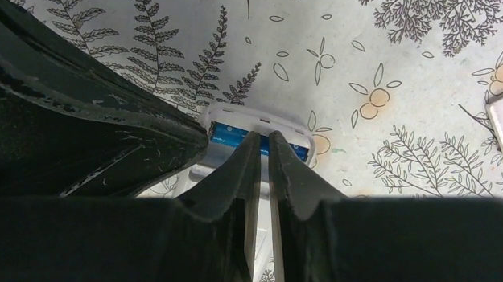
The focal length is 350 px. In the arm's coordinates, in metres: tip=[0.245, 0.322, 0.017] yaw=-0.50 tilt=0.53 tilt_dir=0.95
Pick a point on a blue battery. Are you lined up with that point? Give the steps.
Blue battery: at (228, 136)
Going straight down, the gripper lands at: (263, 134)
Offset right in the picture: about -0.015 m
Offset up in the picture: about 0.002 m
Picture right, in the arm's axes = (cos(yaw), sin(yaw)) = (cos(-0.50), sin(-0.50)) = (0.878, -0.479)
Picture up, in the arm's axes = (-sin(yaw), cos(yaw)) = (0.479, 0.878)
Move = offset right * picture right + offset up * picture up = -0.015 * (0.878, -0.479) + 0.002 * (0.479, 0.878) = (-0.012, 0.009) m
New position = tip + move = (0.245, 0.322) + (-0.012, 0.009) = (0.233, 0.331) m
Length of the move = sqrt((-0.012)^2 + 0.009^2) = 0.015 m
Lined up (within 0.02 m)? 0.015 < 0.02, so yes
